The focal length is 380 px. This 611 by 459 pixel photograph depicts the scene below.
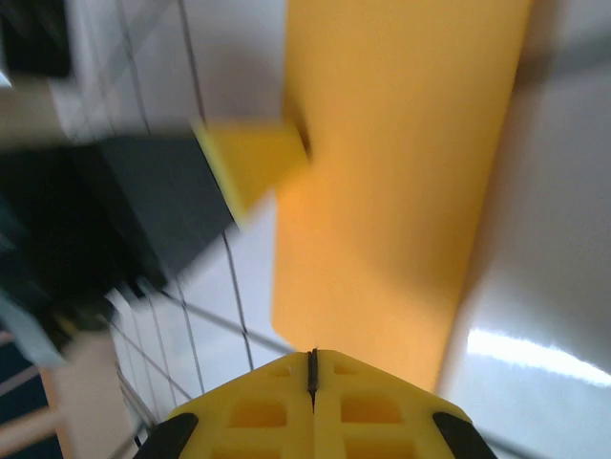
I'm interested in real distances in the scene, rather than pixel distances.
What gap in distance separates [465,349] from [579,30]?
84 millimetres

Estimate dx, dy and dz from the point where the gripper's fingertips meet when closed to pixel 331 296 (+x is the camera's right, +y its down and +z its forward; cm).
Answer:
(0.9, -0.8, 6.2)

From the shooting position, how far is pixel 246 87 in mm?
170

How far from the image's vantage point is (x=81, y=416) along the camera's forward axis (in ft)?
2.159

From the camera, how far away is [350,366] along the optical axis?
0.263 feet

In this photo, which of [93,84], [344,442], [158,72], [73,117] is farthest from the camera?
[73,117]

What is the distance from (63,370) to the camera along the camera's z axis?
63.4 centimetres

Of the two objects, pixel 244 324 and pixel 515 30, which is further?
pixel 244 324

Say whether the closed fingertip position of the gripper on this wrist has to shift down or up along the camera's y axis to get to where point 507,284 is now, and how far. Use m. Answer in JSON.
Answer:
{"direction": "up", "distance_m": 0.021}

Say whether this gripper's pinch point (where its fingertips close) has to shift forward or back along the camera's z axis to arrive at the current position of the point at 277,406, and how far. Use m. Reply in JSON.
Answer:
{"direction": "back", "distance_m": 0.023}

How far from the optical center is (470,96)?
0.094m

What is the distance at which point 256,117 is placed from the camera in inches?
6.65

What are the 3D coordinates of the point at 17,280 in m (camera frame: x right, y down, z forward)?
(-0.085, 0.014, 0.110)

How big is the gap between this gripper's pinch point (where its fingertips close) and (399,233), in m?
0.053

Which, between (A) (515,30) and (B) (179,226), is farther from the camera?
(B) (179,226)

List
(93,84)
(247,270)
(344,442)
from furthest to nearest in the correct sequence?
1. (93,84)
2. (247,270)
3. (344,442)

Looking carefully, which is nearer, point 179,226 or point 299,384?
point 299,384

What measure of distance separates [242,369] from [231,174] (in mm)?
162

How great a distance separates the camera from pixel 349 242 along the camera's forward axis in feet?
0.459

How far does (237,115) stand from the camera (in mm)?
180

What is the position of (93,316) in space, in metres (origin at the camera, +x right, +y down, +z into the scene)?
(-0.076, 0.030, 0.134)

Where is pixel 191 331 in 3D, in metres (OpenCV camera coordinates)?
(-0.093, 0.079, 0.306)

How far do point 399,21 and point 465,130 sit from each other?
3.7 centimetres

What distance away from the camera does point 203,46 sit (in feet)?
0.626

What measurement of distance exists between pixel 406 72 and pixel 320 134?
41mm

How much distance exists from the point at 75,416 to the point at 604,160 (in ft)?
2.660
